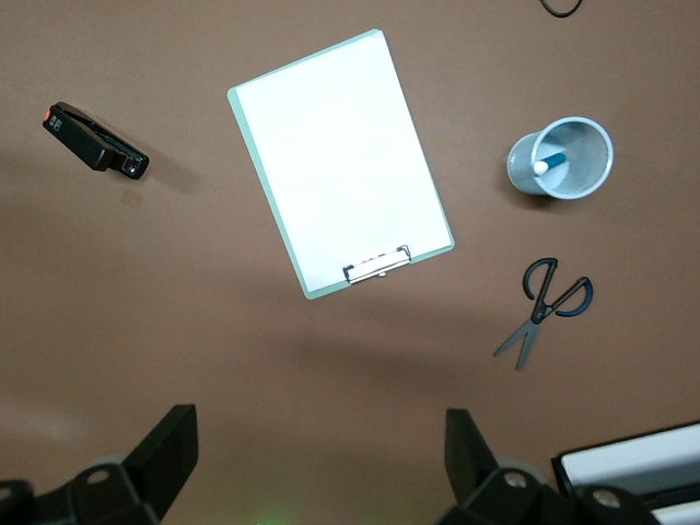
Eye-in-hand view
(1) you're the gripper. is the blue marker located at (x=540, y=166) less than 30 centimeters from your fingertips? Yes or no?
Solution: no
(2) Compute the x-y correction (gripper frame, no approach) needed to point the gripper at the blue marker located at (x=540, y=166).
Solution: 21.7 centimeters right, 13.0 centimeters up
